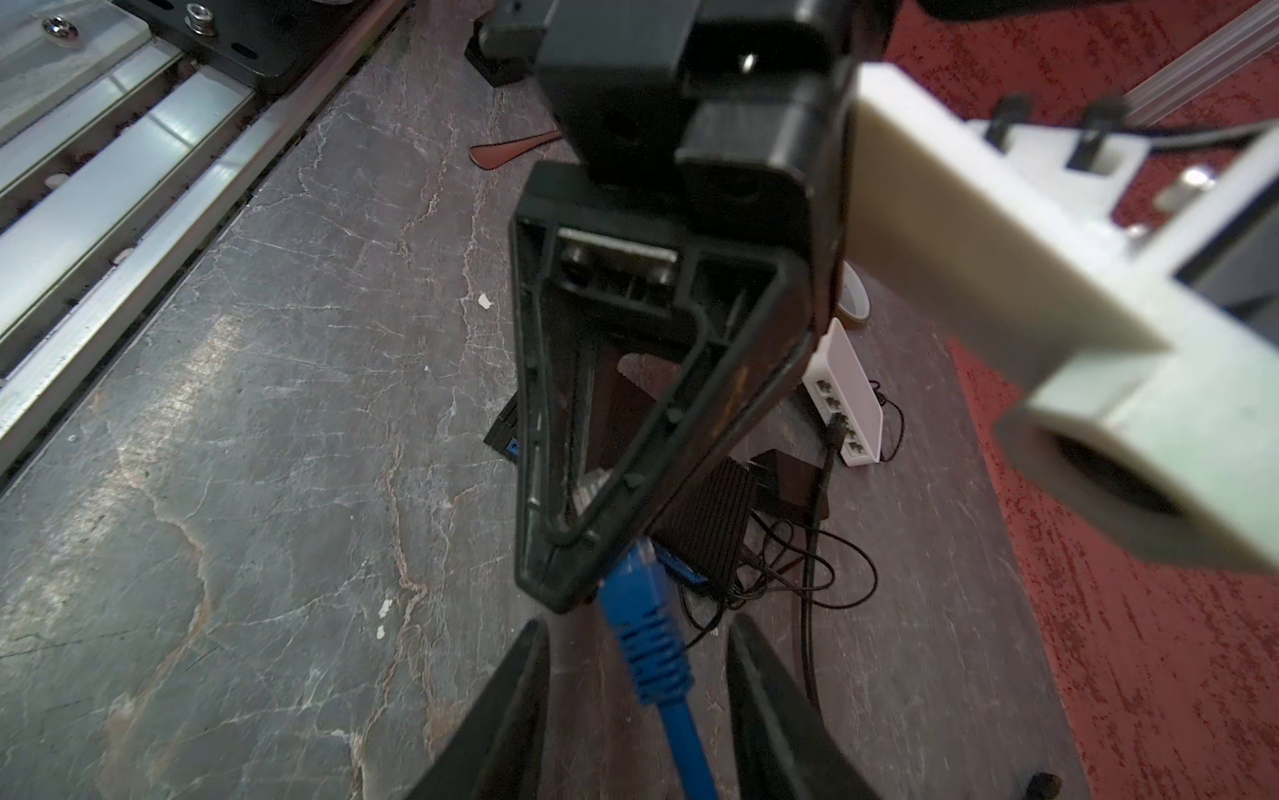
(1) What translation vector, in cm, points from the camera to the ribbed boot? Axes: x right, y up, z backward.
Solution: 0.5, -4.8, -8.8
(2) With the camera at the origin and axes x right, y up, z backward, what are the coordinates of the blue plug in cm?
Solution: 0.1, -3.8, -9.2
